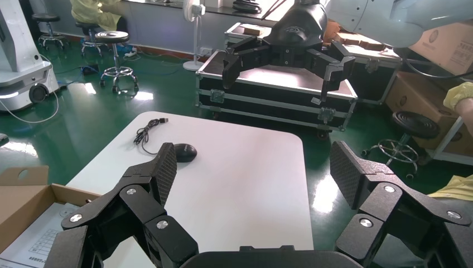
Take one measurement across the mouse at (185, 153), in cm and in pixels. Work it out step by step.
Actual size ≈ 4.7 cm
Edges: (185, 143), (185, 162)
Size in pixels = 162 - 143 = 19 px
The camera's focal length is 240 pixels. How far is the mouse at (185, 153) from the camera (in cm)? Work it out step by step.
Distance from the camera = focal length * actual size / size in pixels = 240 * 4.7 / 19 = 59.4 cm
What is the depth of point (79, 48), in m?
3.235
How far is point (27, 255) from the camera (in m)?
0.415
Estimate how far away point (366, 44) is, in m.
2.421
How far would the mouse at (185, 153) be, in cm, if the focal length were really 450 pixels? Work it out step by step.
Distance from the camera = focal length * actual size / size in pixels = 450 * 4.7 / 19 = 111.3 cm
